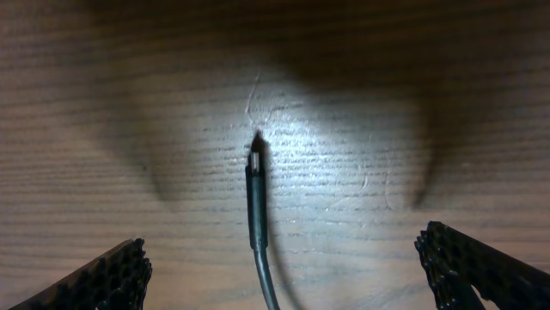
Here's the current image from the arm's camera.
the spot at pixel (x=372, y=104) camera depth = 0.082 metres.
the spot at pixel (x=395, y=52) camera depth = 0.074 metres.
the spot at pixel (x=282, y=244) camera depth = 0.119 metres.
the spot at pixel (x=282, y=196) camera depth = 0.105 metres.
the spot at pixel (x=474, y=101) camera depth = 0.079 metres.
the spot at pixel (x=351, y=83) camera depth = 0.080 metres.
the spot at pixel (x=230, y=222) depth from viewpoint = 0.115 metres.
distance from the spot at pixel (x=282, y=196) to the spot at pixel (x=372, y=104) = 0.046 metres.
